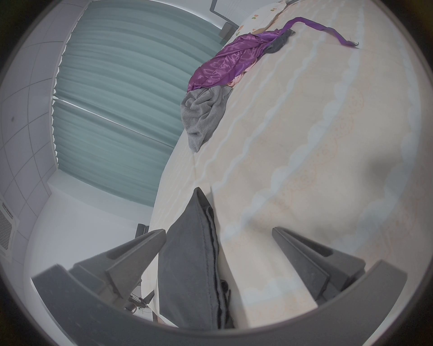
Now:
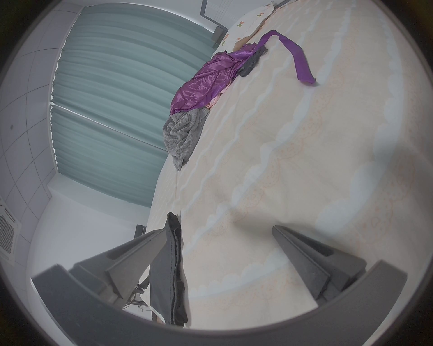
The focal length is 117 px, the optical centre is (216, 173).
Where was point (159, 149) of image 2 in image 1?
[163, 145]
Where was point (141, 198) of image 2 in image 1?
[142, 197]
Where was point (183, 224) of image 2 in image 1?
[217, 203]
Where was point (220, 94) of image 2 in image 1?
[245, 72]
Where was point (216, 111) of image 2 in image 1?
[245, 84]
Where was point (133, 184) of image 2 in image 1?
[135, 182]
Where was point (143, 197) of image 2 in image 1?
[145, 195]
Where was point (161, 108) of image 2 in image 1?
[167, 103]
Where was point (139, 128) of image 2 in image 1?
[144, 122]
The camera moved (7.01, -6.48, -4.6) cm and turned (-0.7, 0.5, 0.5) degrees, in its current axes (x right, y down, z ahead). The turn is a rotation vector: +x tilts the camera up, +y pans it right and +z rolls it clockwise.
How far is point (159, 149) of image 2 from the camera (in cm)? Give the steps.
In image 1: (163, 145)
Lens distortion: too large to triangulate
Depth ≈ 166.4 cm
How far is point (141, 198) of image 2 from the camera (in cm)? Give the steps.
In image 1: (142, 197)
Lens distortion: too large to triangulate
Depth ≈ 223.2 cm
